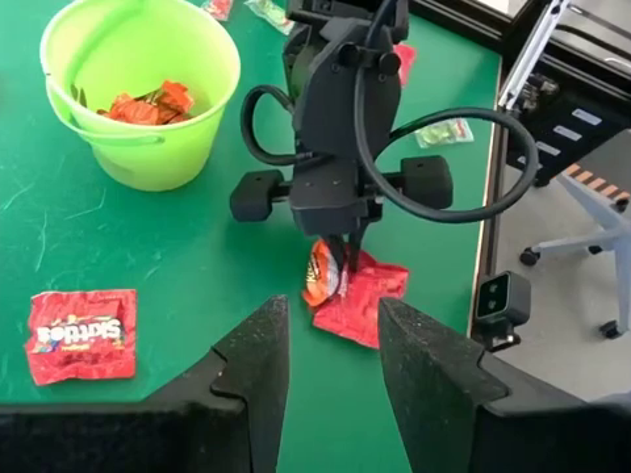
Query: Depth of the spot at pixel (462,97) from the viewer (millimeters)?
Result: 583 millimeters
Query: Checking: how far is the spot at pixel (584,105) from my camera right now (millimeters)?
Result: 671 millimeters
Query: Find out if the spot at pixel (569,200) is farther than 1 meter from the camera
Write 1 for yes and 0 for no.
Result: 1
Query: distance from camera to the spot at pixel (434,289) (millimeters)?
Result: 442 millimeters
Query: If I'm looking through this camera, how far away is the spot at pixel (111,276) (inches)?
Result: 14.0 inches
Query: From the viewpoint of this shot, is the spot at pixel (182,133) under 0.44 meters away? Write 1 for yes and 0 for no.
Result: 1
